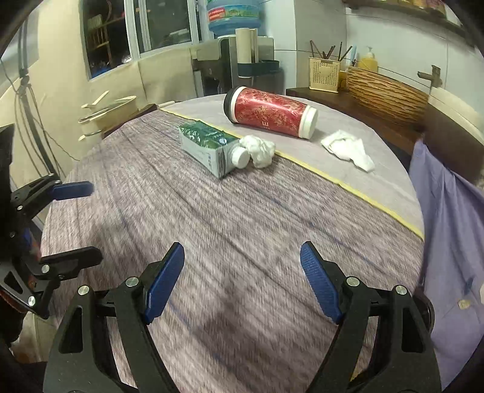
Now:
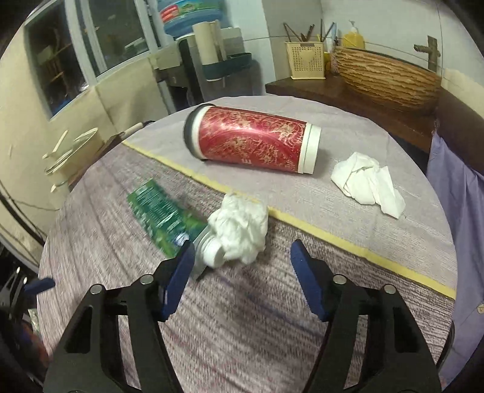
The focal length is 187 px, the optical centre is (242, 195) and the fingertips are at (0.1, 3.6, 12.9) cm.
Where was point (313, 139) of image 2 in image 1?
[310, 114]
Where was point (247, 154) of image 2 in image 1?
[267, 118]
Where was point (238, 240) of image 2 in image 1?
[257, 145]
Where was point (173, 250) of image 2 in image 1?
[216, 144]
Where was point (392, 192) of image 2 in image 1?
[363, 155]
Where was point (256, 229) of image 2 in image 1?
[267, 148]
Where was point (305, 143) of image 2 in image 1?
[305, 115]
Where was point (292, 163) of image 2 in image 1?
[294, 127]
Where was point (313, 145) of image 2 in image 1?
[309, 117]
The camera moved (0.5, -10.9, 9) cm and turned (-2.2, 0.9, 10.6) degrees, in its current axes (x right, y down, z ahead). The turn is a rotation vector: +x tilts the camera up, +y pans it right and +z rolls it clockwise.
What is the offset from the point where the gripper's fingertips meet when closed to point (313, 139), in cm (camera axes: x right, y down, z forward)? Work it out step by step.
Match in image 1: (310, 114)
Lens distortion: too large to triangulate
Estimated depth ≈ 18.8 cm
Right of the camera ≈ 7.8 cm
Down from the camera ≈ -6.2 cm
Offset = (right, down, depth) - fingertips = (7.8, -6.2, 18.8) - (0.1, 3.6, 12.9) = (7.7, -9.8, 5.9) cm
Would the fingertips close on that exact spot? no
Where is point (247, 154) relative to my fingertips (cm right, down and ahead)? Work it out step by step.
Match in image 1: (267, 118)
Lens distortion: too large to triangulate
Estimated depth ≈ 22.2 cm
Right of the camera = (x - centre x) × depth / focal length = (247 - 242) × 22.2 / 187 = 0.6 cm
Down from the camera = (y - centre y) × depth / focal length = (154 - 195) × 22.2 / 187 = -4.9 cm
Offset = (right, down, depth) - fingertips = (0.6, -4.9, 22.2) - (0.1, 3.6, 12.9) = (0.5, -8.5, 9.3) cm
Would the fingertips close on that exact spot? no
